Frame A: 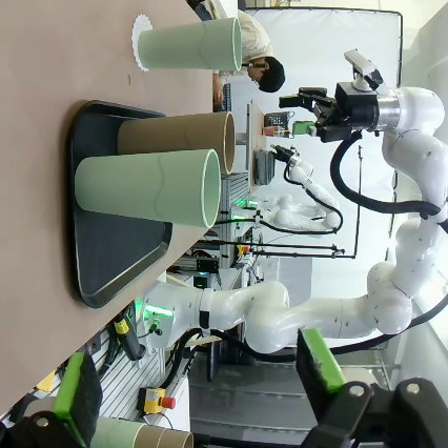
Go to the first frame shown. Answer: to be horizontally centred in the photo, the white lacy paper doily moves right.
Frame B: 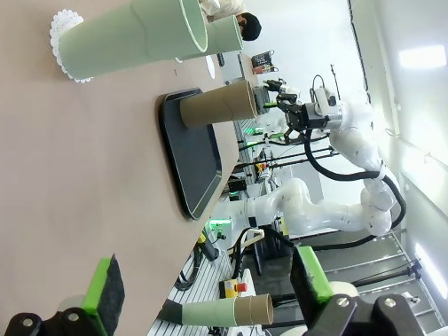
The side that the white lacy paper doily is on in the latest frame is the left.
